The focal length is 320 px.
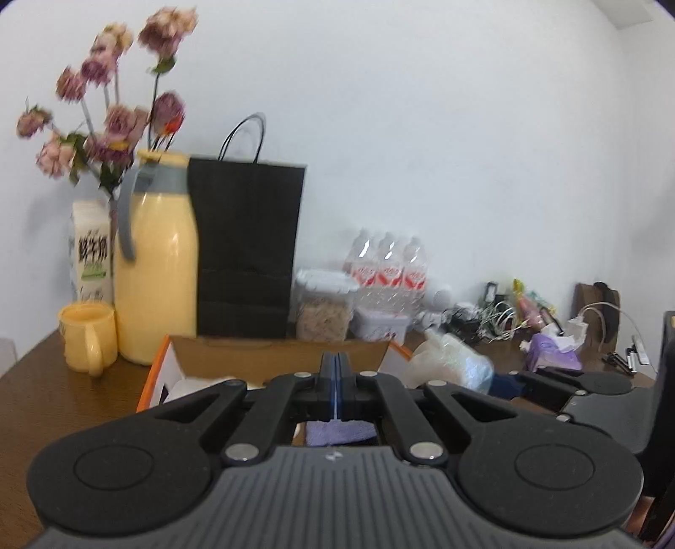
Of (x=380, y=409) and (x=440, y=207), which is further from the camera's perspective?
(x=440, y=207)

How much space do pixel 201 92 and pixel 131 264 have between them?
0.425 metres

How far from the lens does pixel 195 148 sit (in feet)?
1.891

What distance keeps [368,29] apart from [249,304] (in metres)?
0.700

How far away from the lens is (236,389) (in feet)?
0.285

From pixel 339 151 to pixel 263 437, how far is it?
0.670 m

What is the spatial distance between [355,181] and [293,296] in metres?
0.289

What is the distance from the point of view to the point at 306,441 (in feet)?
1.026

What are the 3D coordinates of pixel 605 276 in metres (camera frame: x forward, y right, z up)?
(1.011, 1.190, 0.024)

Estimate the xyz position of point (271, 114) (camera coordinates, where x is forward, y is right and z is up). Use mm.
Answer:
(598, -137, 358)

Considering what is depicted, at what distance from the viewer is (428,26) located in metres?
0.612

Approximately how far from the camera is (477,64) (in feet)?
2.188

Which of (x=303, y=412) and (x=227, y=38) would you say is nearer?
(x=303, y=412)

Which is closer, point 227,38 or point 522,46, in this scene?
point 227,38

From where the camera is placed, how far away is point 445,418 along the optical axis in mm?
75

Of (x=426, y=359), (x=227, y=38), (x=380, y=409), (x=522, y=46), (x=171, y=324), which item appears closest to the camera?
(x=380, y=409)

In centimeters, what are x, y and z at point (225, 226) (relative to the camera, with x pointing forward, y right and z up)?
(53.6, -19.7, 9.9)

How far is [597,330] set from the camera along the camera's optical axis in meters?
0.801

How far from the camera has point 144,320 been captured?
1.278ft

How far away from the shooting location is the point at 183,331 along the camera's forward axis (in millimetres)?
440

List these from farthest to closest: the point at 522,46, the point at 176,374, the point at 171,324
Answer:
the point at 522,46
the point at 171,324
the point at 176,374

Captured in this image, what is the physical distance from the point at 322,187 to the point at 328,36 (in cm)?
37.9

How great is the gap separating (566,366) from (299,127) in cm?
73.9
